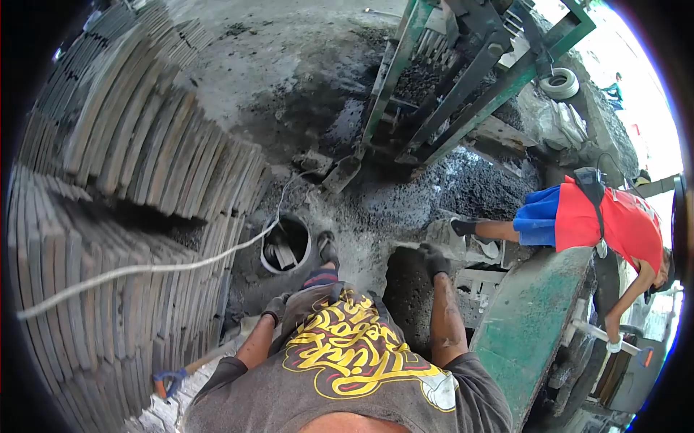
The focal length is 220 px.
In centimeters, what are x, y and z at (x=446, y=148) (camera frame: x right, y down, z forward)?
(52.3, -43.2, 104.3)

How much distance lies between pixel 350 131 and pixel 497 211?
1.377 m

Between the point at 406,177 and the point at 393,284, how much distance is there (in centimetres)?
92.3

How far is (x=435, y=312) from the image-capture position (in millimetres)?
517

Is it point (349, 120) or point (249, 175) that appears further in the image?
point (349, 120)

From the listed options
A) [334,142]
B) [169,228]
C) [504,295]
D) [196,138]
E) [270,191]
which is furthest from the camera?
[334,142]

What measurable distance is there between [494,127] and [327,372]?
1165mm

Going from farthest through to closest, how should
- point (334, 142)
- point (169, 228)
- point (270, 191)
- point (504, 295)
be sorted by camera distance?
1. point (334, 142)
2. point (270, 191)
3. point (504, 295)
4. point (169, 228)

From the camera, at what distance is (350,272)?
1.384m

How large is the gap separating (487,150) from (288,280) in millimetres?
1365

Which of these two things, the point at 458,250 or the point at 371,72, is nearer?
the point at 458,250

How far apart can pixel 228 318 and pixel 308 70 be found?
2.101 meters

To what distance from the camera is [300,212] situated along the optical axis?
1.382 m

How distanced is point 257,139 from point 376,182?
3.085 ft

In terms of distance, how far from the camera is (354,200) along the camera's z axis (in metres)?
1.523

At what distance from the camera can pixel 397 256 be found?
1.858 meters

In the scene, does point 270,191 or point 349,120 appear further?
point 349,120

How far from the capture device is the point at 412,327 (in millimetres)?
1767

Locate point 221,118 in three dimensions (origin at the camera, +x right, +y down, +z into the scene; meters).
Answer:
(-1.050, -0.929, 1.464)

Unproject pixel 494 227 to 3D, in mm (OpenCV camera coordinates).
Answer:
(750, -11, 965)

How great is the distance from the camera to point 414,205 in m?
1.549

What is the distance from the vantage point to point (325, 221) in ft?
4.629

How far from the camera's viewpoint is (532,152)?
185.5 cm
